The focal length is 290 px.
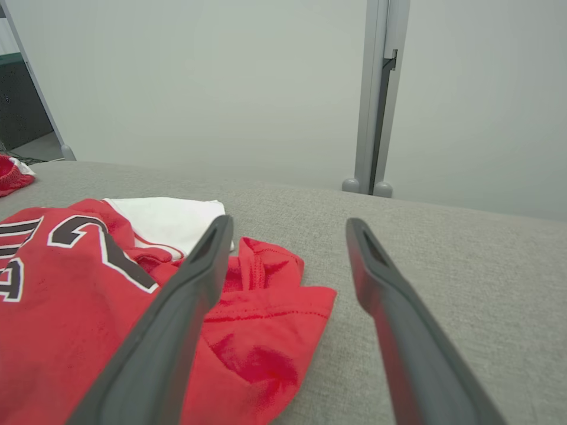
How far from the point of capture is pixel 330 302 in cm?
15.9

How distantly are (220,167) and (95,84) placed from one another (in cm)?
41.4

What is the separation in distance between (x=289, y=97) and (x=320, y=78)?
3.01 inches

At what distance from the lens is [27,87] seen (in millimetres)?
1736

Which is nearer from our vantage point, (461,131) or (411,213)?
(411,213)

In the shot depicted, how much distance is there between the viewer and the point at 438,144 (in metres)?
0.54

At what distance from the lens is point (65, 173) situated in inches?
18.73

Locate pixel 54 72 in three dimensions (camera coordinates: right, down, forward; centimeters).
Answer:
(-66.5, -40.7, 82.1)

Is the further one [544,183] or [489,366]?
[544,183]

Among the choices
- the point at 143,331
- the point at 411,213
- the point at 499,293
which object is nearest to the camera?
the point at 143,331

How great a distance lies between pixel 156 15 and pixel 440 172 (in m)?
0.69

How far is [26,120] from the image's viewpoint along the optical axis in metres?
1.77

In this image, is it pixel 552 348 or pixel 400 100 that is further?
pixel 400 100

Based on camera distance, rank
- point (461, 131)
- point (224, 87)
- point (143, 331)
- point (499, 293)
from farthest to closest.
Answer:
point (224, 87)
point (461, 131)
point (499, 293)
point (143, 331)

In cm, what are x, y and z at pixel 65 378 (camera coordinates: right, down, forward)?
(-10.6, 8.1, 13.9)

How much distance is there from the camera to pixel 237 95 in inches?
25.30

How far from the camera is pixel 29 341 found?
0.15 meters

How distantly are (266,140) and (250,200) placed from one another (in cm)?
36.1

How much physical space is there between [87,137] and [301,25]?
775 mm

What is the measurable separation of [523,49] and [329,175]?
0.40m

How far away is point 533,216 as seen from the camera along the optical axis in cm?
53.5

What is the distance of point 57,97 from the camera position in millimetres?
871

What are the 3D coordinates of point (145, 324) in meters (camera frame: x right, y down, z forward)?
(-0.031, 0.025, 0.065)
